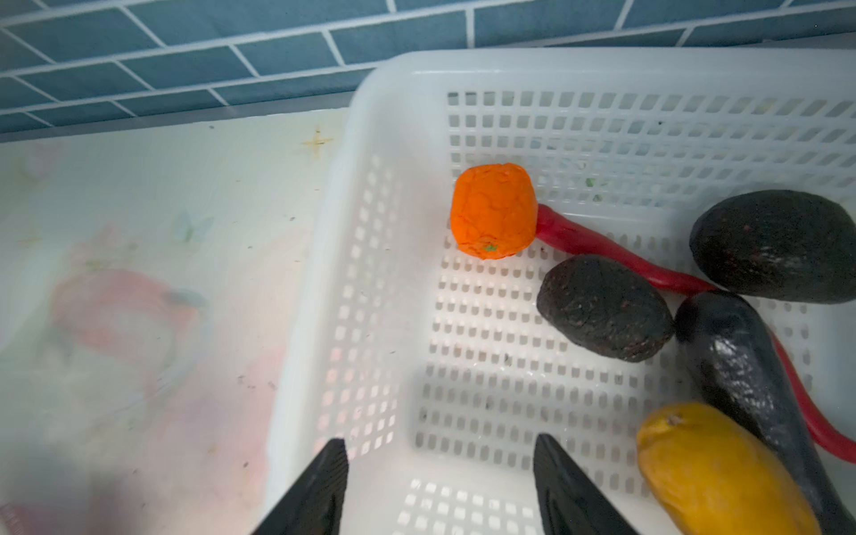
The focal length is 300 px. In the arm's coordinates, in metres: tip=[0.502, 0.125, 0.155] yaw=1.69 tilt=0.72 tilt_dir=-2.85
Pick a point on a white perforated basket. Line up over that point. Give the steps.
White perforated basket: pixel (369, 278)
Spot straight below the gripper: (458, 397)
Gap right in the picture ≈ -0.046 m
Gap up in the picture ≈ 0.069 m
Picture right, in the arm's axes = (cos(yaw), sin(yaw)) = (cos(1.69), sin(1.69)) = (-0.119, 0.993)
Picture up, in the arm's axes = (-sin(yaw), cos(yaw)) = (-0.993, -0.119)
Move = gap right × picture right + gap up × picture up = -0.046 × (-0.119, 0.993) + 0.069 × (-0.993, -0.119) = (-0.063, -0.054) m
Target = tip + move = (0.502, 0.125) + (-0.063, -0.054) = (0.439, 0.071) m
Length of the move = √((-0.063)² + (-0.054)²) = 0.083 m
Lined up already (within 0.02 m)? 0.083 ≥ 0.02, so no
